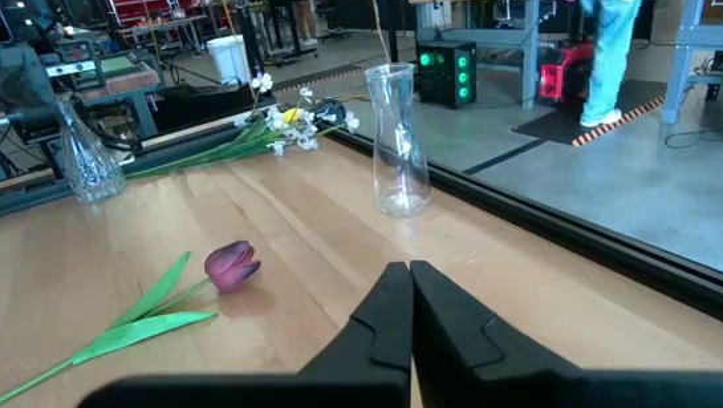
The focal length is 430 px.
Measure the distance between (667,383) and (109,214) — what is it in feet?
2.03

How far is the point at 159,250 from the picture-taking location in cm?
44.5

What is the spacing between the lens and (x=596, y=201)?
2.06 metres

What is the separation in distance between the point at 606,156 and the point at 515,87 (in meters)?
1.39

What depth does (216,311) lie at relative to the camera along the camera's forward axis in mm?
344

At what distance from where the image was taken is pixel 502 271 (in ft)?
1.12

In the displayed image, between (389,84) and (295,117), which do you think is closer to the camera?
(389,84)

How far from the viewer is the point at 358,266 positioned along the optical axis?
0.37 m

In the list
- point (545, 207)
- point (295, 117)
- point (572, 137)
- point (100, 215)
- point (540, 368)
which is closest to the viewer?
point (540, 368)

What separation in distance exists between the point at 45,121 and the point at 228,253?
1.317 feet

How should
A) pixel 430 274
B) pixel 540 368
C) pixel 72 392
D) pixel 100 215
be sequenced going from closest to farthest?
1. pixel 540 368
2. pixel 430 274
3. pixel 72 392
4. pixel 100 215

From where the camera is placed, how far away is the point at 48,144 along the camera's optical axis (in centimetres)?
59.5

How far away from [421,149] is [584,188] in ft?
6.69

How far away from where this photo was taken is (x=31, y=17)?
0.47 meters

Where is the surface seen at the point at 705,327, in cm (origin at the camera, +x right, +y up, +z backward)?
(21.5, -7.7, -26.6)

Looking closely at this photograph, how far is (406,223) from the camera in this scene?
1.397 feet

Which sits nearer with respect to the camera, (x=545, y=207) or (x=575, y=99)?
(x=545, y=207)

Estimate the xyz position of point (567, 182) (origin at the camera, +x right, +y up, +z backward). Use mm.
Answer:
(1080, 111, -2256)

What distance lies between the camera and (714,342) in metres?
0.26

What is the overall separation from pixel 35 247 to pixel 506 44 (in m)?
3.32

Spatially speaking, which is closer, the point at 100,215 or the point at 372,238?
the point at 372,238

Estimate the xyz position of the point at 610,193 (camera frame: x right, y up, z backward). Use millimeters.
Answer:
(1225, 52, -2104)

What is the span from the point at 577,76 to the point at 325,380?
367.5cm
